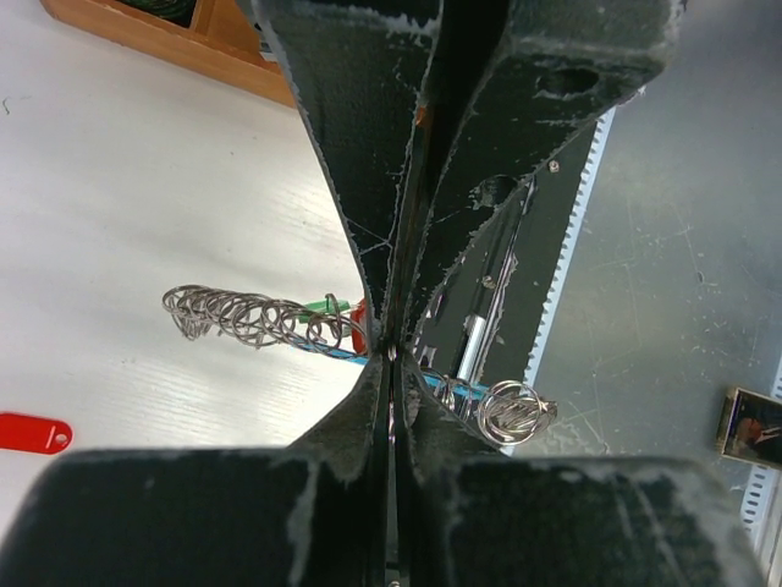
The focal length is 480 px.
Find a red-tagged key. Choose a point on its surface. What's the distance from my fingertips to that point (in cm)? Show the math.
Where the fingertips would meet: at (390, 354), depth ≈ 14.9 cm
Red-tagged key: at (26, 433), depth ≈ 30.8 cm
Forward = object depth - fingertip depth = 30.8 - 14.9 = 15.9 cm
Right of the fingertips ≈ -24.1 cm
Down from the fingertips ≈ 7.3 cm
Total distance = √(forward² + right² + down²) = √(15.9² + (-24.1)² + 7.3²) = 29.8 cm
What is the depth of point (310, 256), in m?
0.37
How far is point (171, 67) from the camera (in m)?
0.33
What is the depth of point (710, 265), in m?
0.52
